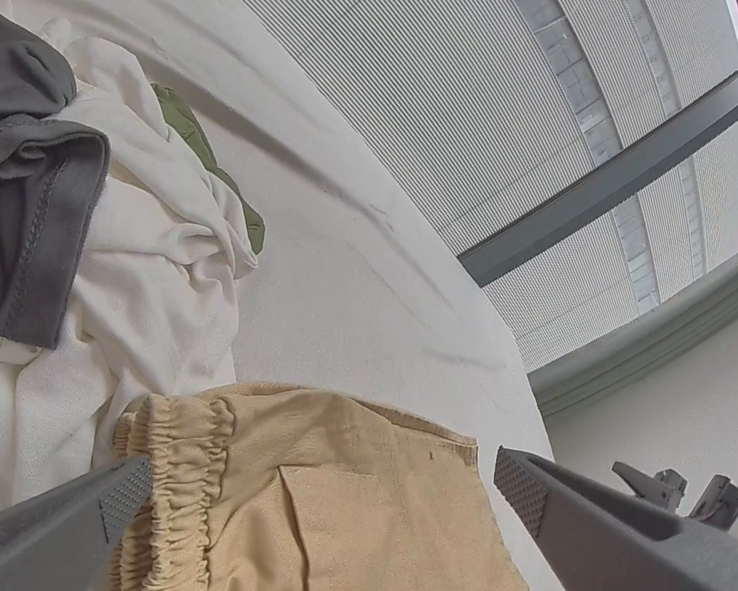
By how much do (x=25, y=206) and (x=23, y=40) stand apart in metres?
0.114

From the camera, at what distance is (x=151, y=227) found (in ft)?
0.470

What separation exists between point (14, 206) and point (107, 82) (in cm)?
14.2

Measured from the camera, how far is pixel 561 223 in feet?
4.314

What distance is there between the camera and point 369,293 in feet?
1.530

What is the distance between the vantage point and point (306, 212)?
1.389 ft

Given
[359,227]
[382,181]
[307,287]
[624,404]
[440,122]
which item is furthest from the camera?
[624,404]

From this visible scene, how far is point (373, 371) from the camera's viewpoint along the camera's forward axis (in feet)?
1.242

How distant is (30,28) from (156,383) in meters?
0.284

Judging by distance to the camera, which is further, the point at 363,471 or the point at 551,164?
the point at 551,164

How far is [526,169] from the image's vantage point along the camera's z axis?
4.166 feet

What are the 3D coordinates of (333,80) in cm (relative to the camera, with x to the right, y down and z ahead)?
(-9.4, -64.9, 101.0)

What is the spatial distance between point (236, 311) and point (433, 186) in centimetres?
118.8

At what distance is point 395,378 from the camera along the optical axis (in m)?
0.414

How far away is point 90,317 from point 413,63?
1.163 meters

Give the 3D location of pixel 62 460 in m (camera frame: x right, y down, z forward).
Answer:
(-0.102, 0.059, 0.094)

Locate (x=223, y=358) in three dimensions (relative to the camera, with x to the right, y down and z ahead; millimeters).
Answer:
(-77, 34, 185)

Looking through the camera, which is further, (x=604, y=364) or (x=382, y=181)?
(x=604, y=364)

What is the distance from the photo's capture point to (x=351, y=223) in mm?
532

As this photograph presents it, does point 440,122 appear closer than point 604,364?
Yes

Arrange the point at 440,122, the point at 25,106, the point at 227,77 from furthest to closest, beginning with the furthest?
the point at 440,122 > the point at 227,77 > the point at 25,106

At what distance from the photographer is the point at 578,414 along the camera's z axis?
189.6 centimetres

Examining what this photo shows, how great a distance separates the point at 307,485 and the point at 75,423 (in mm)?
113
